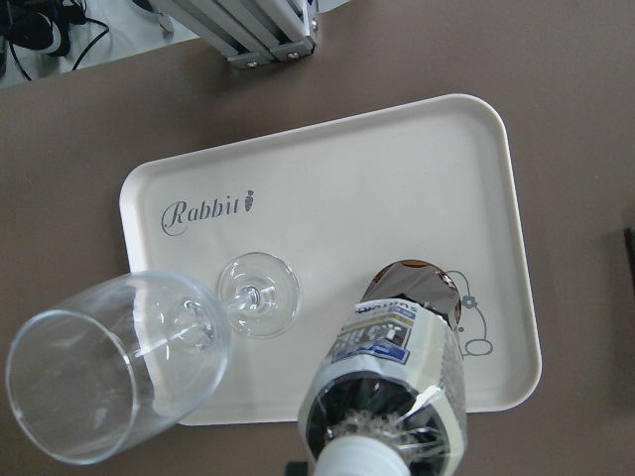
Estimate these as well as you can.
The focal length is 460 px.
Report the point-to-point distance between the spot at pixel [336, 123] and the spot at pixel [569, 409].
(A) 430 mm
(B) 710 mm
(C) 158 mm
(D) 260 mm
D
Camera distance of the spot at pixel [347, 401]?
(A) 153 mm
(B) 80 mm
A
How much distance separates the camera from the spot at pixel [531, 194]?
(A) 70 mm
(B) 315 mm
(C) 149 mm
B
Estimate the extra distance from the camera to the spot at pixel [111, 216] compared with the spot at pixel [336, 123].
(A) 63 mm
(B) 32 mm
A
